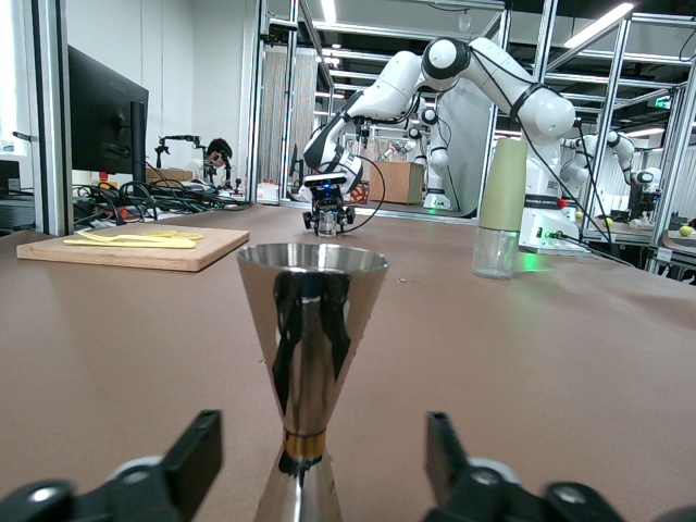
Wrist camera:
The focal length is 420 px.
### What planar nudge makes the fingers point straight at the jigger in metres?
Left 0.000 metres, then up 0.059 metres.

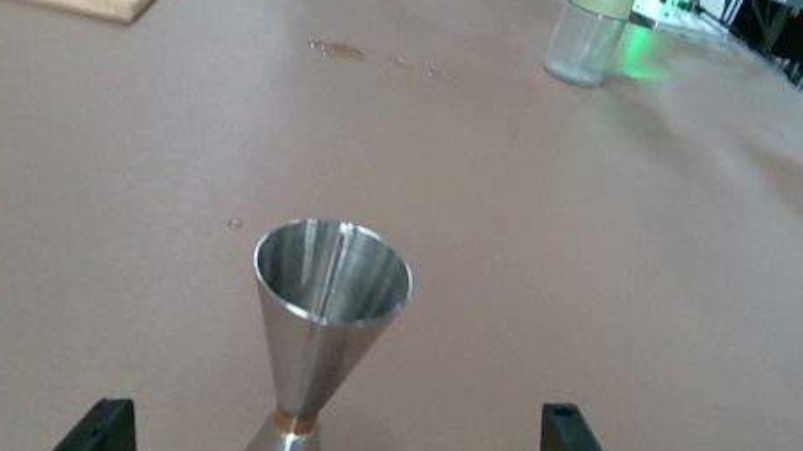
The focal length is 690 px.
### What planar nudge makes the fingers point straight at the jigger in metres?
Left 0.006 metres, then up 0.016 metres.

